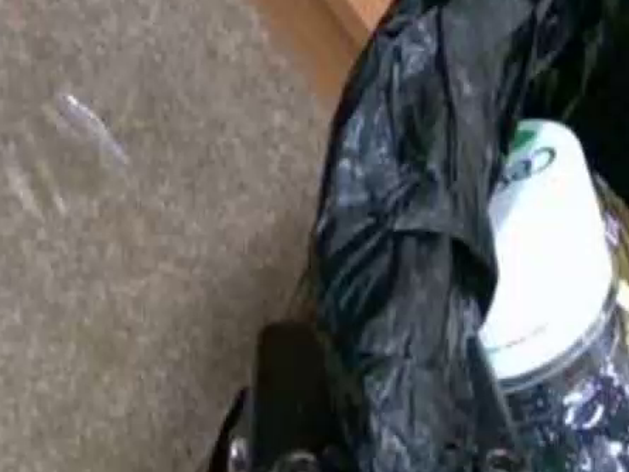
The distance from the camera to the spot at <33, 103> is 15.1 inches.
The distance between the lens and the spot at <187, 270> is 15.3 inches.
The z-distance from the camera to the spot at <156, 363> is 14.2 inches.
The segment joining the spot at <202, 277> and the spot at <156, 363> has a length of 1.9 inches.
